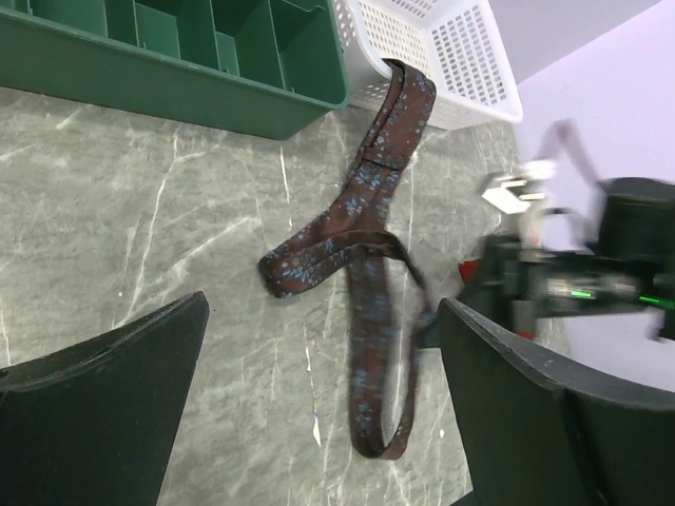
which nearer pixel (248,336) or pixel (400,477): Pixel (248,336).
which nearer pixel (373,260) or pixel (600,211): Pixel (600,211).
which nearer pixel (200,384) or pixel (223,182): Pixel (200,384).
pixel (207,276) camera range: 34 cm.
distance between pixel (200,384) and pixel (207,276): 8 cm.
